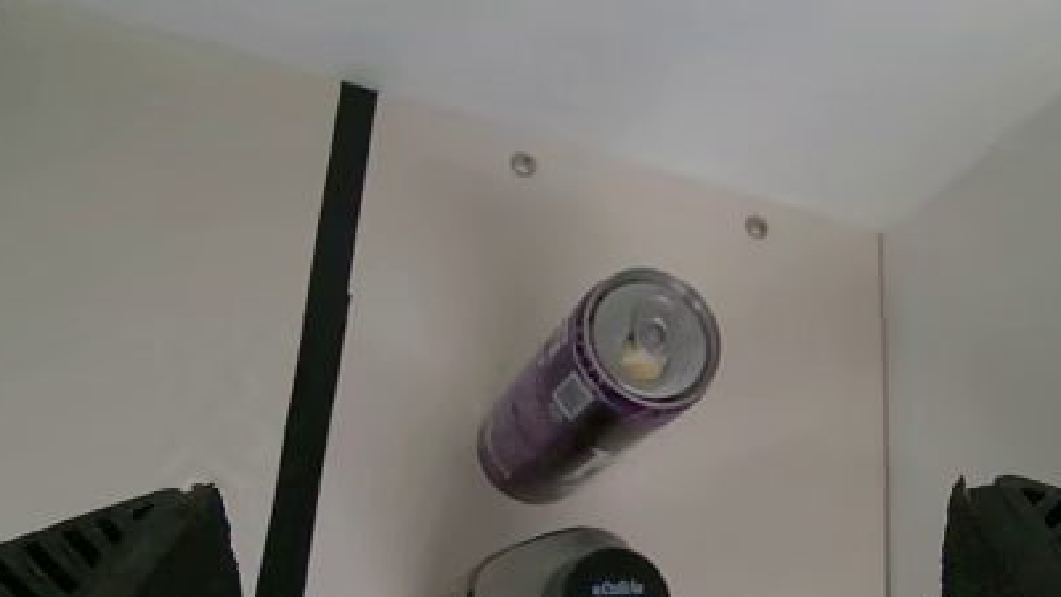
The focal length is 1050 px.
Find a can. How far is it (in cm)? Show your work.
Position in the image: (629, 359)
Endpoints: (547, 340), (643, 436)
Apparent size = √((643 − 547)² + (436 − 340)²) = 136 px
Physical size ≈ 5.1 cm
Depth = focal length × physical size ÷ apparent size = 1050 × 5.1 ÷ 136 = 39.4 cm
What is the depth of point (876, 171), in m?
0.584
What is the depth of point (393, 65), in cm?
51.3
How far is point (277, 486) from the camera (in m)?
0.457
